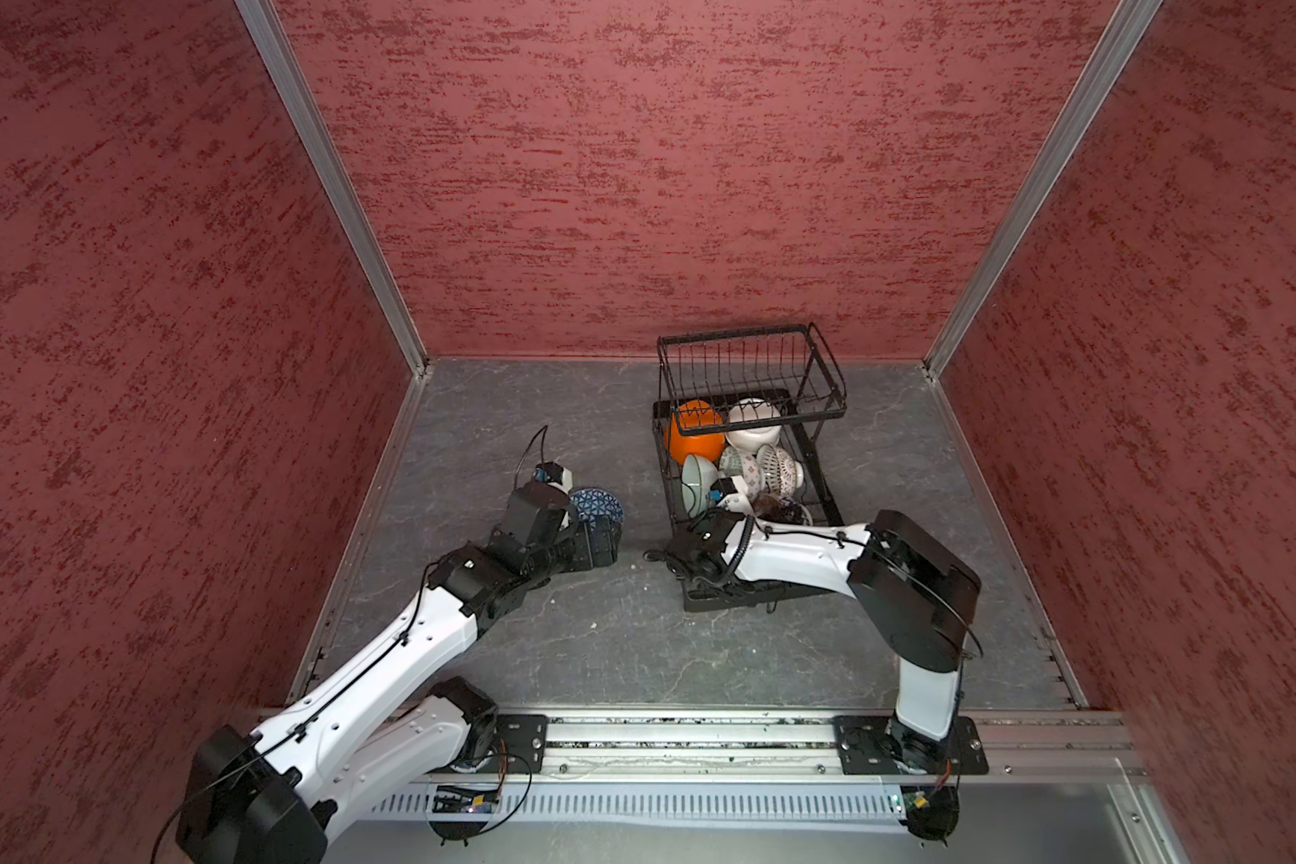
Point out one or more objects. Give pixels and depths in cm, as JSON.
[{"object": "white lattice patterned bowl", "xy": [780, 475], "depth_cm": 92.2}, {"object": "orange square bowl", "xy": [712, 448], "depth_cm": 101.2}, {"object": "black wire dish rack", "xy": [712, 385], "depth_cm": 92.7}, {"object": "aluminium base rail", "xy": [580, 744], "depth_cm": 76.4}, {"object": "perforated cable duct", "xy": [872, 801], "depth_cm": 71.8}]
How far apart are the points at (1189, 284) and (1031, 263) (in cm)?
30.9
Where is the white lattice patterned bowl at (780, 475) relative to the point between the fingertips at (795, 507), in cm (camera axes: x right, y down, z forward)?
-0.8, -4.3, 6.9
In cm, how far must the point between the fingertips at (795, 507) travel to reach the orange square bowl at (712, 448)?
21.2
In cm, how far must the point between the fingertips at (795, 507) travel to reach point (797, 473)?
11.0
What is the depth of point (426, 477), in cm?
103.8
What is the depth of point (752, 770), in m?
0.740
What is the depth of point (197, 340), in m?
0.665
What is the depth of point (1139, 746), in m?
0.757
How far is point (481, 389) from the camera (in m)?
1.186
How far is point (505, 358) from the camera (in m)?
1.254
